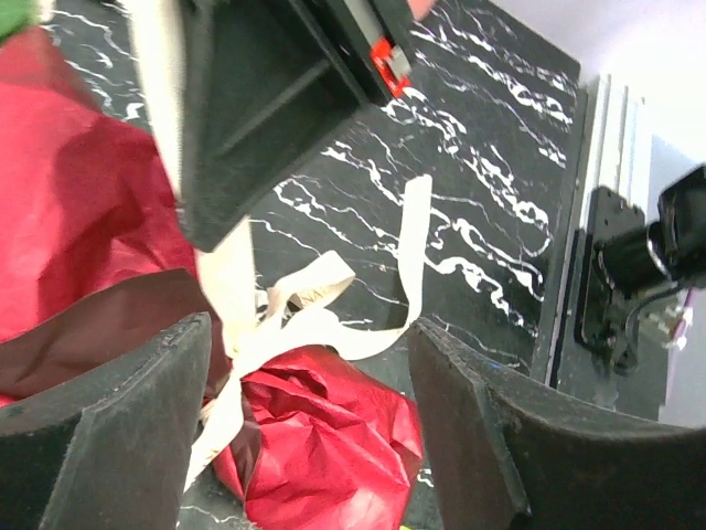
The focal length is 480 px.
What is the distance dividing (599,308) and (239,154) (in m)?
0.44

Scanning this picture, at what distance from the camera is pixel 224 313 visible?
236 mm

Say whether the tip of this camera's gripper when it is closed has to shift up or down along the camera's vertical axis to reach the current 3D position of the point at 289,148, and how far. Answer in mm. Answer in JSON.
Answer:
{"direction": "up", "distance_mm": 61}

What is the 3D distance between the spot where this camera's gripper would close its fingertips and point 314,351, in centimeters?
14.8

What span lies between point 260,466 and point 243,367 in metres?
0.06

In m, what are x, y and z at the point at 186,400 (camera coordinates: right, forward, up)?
(-0.043, 0.121, -0.035)

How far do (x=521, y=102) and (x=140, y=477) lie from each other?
57.5cm

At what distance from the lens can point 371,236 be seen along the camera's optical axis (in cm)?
40.9

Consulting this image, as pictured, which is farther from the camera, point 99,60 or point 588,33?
point 588,33

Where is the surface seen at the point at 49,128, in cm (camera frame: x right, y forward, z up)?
(-15.6, 23.2, 7.0)

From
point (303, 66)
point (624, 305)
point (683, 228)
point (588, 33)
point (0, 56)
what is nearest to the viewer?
point (303, 66)

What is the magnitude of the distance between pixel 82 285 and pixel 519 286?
37.2cm

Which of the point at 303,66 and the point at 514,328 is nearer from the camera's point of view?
the point at 303,66

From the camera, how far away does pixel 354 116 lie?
0.17 meters

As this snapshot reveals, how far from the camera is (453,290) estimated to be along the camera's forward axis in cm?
42.7

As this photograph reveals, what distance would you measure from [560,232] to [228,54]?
1.474ft

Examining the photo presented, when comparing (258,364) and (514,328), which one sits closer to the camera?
(258,364)

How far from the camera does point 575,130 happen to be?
23.18 inches

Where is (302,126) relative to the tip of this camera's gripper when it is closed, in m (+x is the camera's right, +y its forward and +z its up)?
(-0.004, 0.021, 0.069)

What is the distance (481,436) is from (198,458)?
0.664 feet

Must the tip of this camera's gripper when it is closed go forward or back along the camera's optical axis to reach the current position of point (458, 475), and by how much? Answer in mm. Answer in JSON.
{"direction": "back", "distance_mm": 48}

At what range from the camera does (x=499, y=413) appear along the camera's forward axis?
8.1 cm

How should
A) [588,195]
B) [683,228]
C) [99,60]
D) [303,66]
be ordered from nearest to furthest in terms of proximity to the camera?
[303,66]
[99,60]
[683,228]
[588,195]

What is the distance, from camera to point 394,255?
414mm

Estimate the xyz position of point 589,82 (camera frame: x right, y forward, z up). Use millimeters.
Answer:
(308, 648, 239)

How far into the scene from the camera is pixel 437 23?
0.55 meters

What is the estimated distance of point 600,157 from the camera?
1.941 ft
